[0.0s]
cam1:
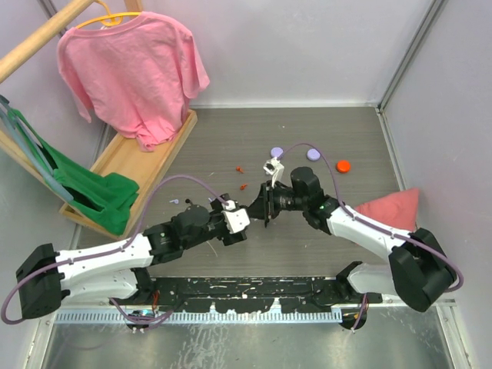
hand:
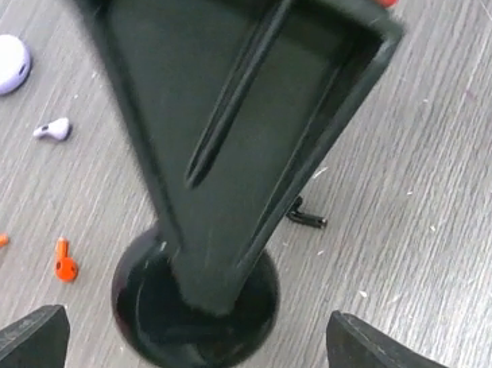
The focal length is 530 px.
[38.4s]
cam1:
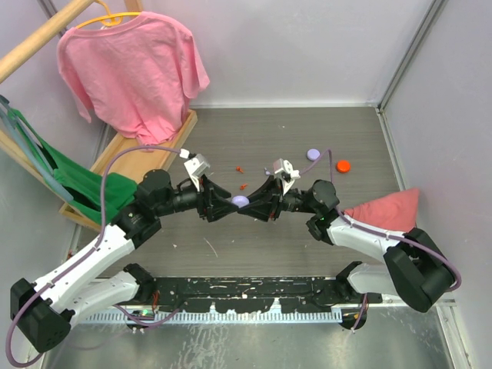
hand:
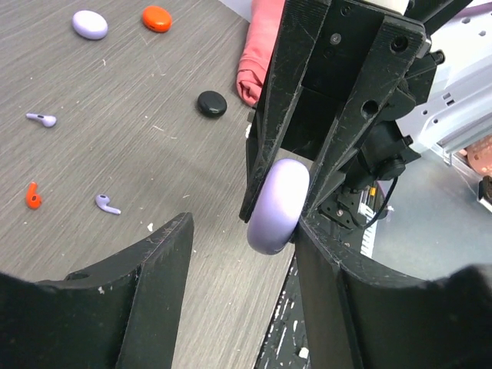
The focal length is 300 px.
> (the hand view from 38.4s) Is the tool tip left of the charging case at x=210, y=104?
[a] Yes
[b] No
[b]
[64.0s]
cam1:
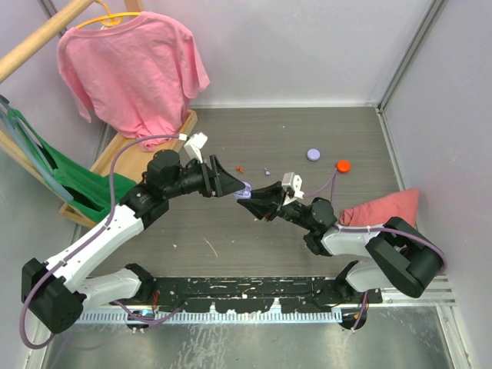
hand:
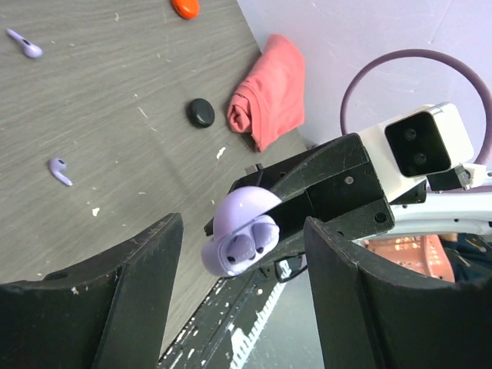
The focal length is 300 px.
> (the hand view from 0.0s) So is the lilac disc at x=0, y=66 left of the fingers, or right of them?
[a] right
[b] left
[b]
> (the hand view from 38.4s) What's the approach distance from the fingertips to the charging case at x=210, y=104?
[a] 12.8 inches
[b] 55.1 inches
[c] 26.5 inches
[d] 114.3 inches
[a]
